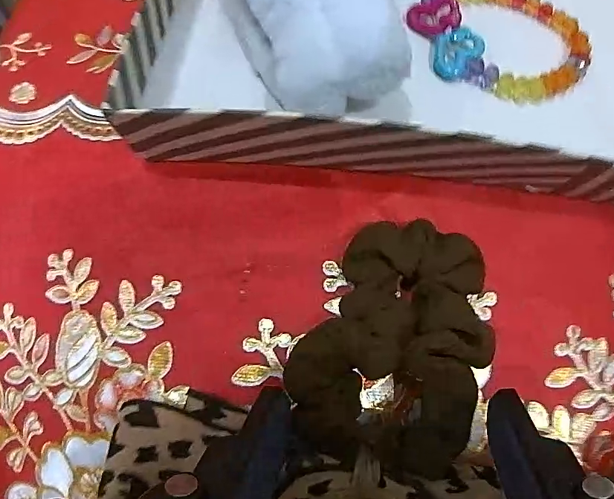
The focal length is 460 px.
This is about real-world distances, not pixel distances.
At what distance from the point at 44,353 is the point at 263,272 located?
88 mm

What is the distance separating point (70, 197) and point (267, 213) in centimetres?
7.8

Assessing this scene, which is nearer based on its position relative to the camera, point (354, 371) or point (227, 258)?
point (354, 371)

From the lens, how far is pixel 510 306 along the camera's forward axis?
0.139m

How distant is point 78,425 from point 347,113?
143 millimetres

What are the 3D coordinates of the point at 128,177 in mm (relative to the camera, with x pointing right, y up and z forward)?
(-66, 27, 158)

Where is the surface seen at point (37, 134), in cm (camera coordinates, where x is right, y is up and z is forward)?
(-11.3, 4.8, 16.2)

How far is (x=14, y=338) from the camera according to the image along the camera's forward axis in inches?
5.72

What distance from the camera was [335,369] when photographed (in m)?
0.124

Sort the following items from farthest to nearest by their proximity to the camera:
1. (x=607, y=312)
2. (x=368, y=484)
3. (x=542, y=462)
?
(x=607, y=312), (x=368, y=484), (x=542, y=462)

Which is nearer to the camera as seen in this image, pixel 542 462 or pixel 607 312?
pixel 542 462

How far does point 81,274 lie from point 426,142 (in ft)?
0.403

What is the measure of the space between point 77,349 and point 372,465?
4.17 inches

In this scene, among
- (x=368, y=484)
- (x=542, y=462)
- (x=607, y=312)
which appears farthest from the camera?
(x=607, y=312)

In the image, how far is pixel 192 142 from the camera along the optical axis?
0.456 feet

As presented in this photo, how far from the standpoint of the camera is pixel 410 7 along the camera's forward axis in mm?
163

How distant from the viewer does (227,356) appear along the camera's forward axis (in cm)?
14.1

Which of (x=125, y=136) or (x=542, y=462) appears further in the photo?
(x=125, y=136)

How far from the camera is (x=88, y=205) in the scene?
0.512 feet

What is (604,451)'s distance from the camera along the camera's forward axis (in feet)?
0.409

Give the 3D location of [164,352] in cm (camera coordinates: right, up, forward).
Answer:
(-4.7, -3.2, 14.3)

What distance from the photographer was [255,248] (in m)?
0.149

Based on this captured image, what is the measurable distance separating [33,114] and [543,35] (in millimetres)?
218
